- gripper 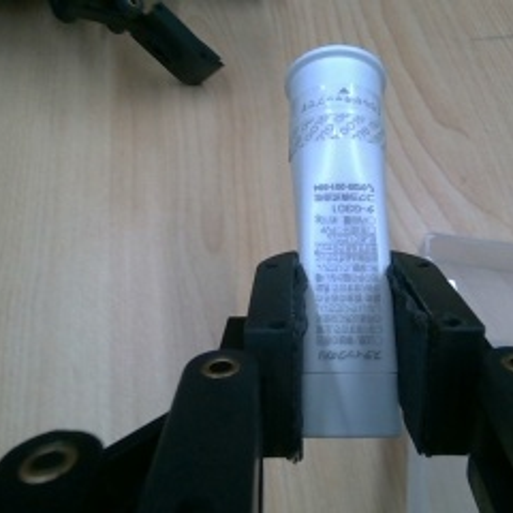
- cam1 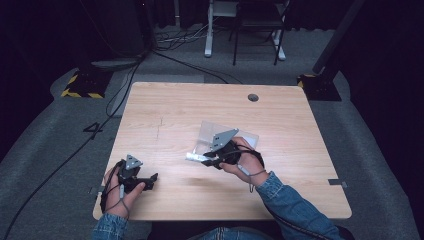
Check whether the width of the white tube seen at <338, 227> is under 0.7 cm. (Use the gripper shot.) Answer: no
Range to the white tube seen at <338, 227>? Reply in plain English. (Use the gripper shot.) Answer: The estimated depth of the white tube seen at <338, 227> from the camera is 9.5 cm.
